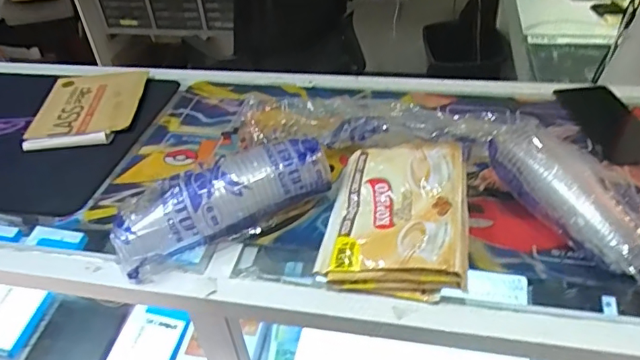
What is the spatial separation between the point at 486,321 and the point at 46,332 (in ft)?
1.881

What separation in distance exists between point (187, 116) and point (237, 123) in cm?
8.3

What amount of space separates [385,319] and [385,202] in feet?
0.374

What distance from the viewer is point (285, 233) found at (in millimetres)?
509

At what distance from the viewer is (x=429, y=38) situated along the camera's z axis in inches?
92.79

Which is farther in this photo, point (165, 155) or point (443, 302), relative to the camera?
point (165, 155)

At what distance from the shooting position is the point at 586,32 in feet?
4.968

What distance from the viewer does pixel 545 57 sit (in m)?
1.372

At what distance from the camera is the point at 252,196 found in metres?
0.489

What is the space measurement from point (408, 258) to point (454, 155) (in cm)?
13.5

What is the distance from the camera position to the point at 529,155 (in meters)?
0.481

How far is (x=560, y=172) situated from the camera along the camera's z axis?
1.511 feet

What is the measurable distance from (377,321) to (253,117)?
32.0cm

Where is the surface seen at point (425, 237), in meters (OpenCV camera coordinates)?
(0.093, 0.050, 0.455)

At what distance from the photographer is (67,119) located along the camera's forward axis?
727 mm

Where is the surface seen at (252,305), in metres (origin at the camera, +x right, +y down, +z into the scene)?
(-0.059, 0.110, 0.453)

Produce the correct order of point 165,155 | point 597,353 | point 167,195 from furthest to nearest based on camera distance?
point 165,155, point 167,195, point 597,353

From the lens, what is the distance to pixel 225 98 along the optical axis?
0.719 m

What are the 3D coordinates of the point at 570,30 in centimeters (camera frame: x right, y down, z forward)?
(72.7, -43.5, 150.2)

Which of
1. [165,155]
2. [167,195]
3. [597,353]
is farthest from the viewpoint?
[165,155]

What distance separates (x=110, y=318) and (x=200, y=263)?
266 mm

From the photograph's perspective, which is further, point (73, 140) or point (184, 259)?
point (73, 140)

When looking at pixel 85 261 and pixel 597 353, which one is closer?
pixel 597 353
